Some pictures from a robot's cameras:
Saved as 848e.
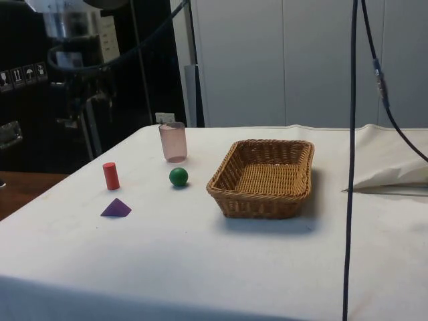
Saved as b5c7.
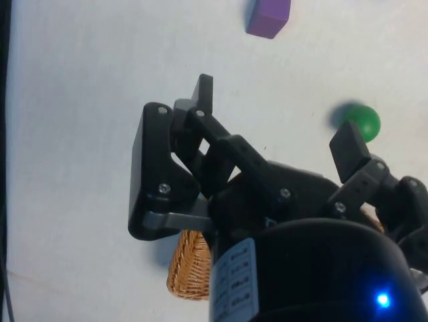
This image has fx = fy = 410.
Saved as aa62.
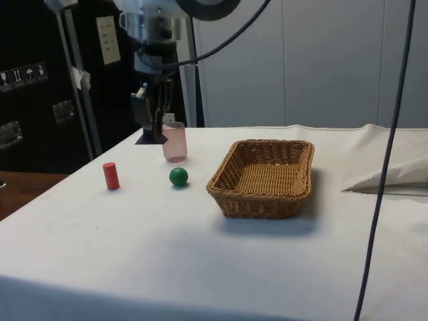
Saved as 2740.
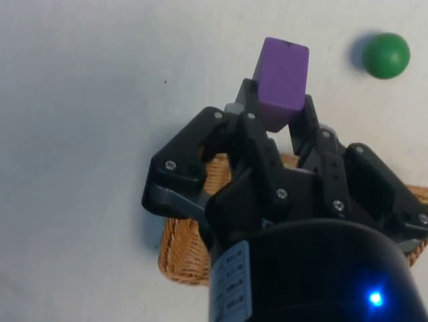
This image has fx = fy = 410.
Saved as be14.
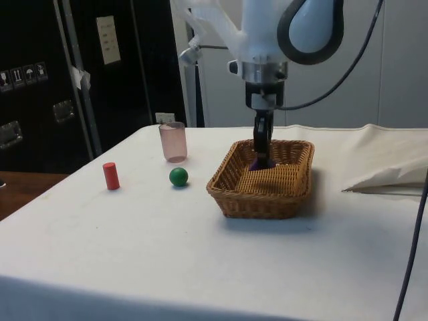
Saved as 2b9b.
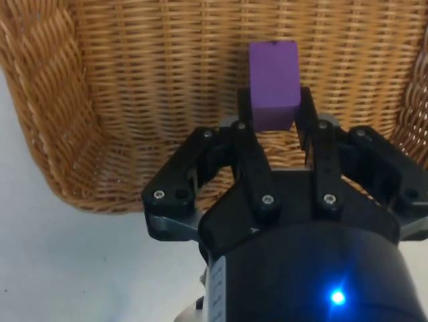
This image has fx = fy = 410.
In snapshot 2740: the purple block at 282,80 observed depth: 21.3 cm
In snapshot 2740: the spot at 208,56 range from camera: 40.7 cm
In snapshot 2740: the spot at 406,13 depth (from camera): 39.7 cm
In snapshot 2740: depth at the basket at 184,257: 49.9 cm
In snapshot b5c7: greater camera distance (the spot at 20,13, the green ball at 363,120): the green ball at 363,120
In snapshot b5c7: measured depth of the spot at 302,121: 48.0 cm
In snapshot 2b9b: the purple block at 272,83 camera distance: 21.0 cm
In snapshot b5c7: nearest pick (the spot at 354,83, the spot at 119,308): the spot at 354,83
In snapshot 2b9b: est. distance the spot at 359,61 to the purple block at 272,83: 12.1 cm
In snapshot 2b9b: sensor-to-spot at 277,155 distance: 33.9 cm
